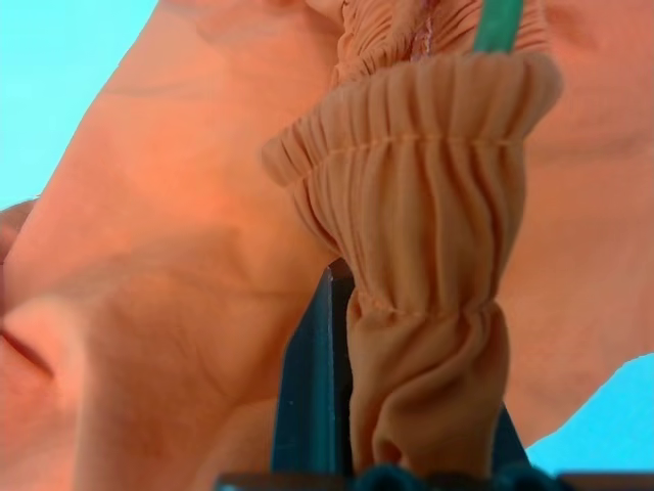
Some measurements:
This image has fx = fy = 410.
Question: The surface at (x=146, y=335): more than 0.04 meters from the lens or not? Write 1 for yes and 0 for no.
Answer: 1

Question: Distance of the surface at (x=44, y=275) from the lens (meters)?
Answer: about 0.104 meters

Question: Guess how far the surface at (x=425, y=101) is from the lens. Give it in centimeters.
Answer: about 6.6 centimeters

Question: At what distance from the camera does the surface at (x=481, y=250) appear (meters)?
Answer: about 0.066 meters

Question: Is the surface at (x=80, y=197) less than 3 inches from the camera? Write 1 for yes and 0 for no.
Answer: 0

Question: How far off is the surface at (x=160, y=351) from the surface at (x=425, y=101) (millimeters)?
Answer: about 71 millimeters

